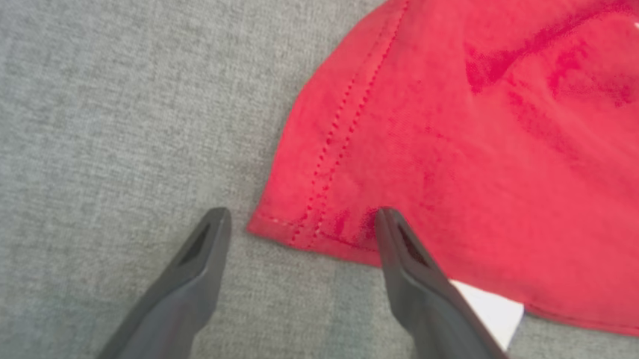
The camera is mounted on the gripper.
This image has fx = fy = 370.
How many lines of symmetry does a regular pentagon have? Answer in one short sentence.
A regular pentagon has five lines of symmetry.
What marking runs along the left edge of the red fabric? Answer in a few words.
Two parallel lines of stitching
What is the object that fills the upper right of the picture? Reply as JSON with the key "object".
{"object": "red cloth"}
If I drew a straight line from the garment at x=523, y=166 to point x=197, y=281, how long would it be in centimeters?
About 11.5 cm.
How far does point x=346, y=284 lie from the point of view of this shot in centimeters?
About 10.7 cm.
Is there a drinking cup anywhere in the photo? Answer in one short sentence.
No, there is no drinking cup in the photo.
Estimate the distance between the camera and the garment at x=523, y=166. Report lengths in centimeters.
About 13.2 cm.
